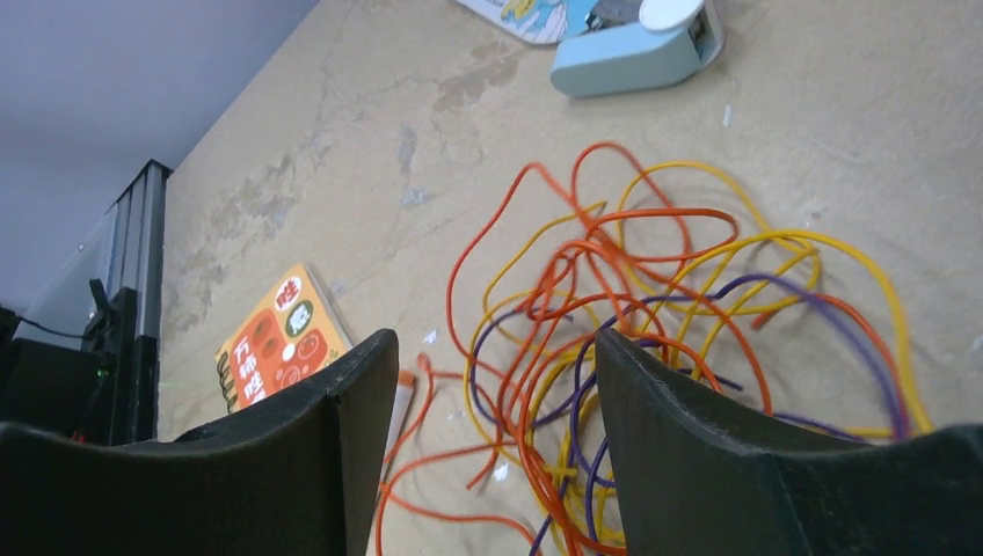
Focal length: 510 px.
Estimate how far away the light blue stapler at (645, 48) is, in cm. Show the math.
True size ≈ 6.6 cm
Edges: (558, 48), (721, 48)
Apparent size = 721 − 558 = 163 px
Distance from the camera = focal length × true size ÷ apparent size = 510 × 6.6 ÷ 163 = 20.7 cm
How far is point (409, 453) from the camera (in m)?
0.213
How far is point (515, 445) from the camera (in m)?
0.186
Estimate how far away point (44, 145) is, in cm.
51.5
